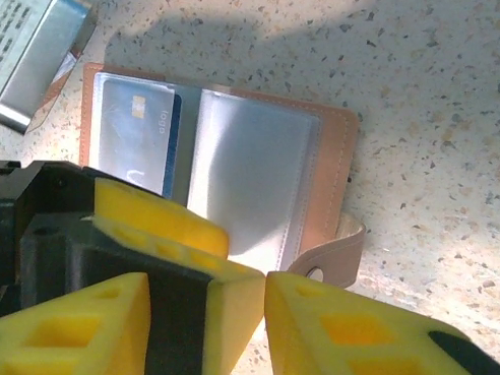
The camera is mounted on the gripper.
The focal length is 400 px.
[request] On which side, left or right, of the fingers is the blue credit card seen at (x=136, y=132)?
[reply] left
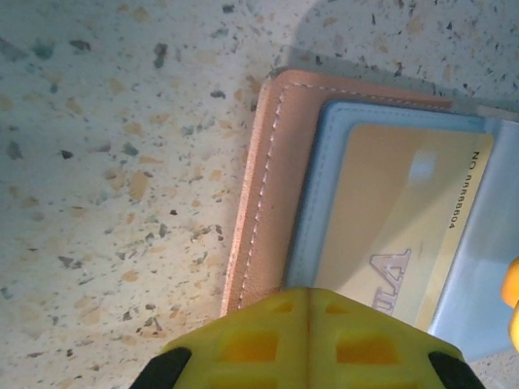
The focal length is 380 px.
[request] On which side, left or right, of the fingers is the card holder seen at (x=259, y=191)?
[reply] left
